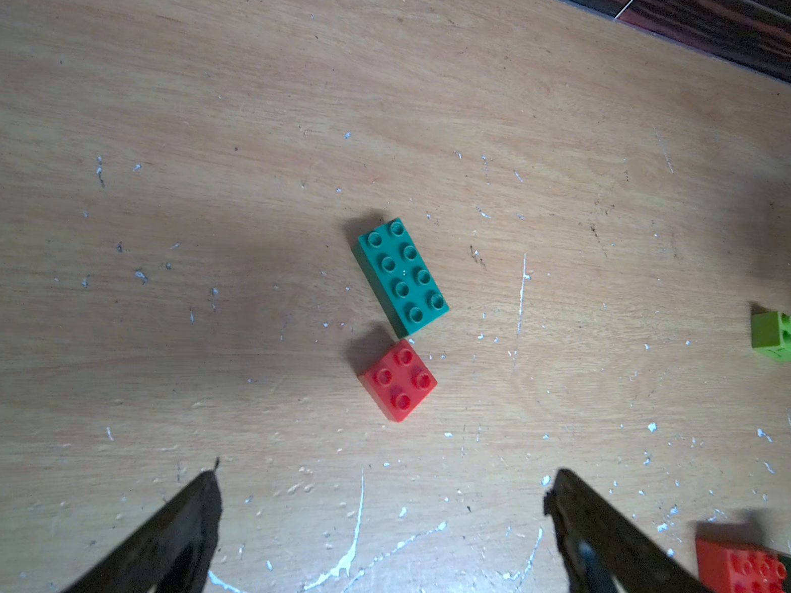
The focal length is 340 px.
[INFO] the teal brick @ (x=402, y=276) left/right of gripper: right
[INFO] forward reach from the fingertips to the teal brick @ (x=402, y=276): 12.8 cm
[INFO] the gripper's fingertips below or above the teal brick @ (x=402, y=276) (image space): below
